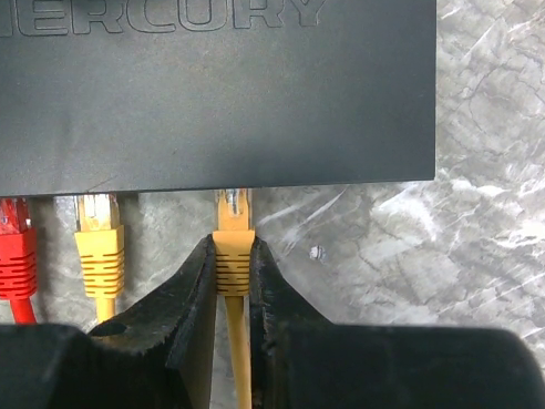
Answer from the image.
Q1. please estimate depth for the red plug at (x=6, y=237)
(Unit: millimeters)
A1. 131 millimeters

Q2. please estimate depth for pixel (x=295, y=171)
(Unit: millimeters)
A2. 125 millimeters

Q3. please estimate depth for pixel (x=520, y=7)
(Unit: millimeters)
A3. 149 millimeters

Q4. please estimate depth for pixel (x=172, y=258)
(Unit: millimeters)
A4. 151 millimeters

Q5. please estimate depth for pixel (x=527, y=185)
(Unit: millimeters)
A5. 159 millimeters

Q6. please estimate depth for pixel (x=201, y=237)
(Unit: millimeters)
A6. 151 millimeters

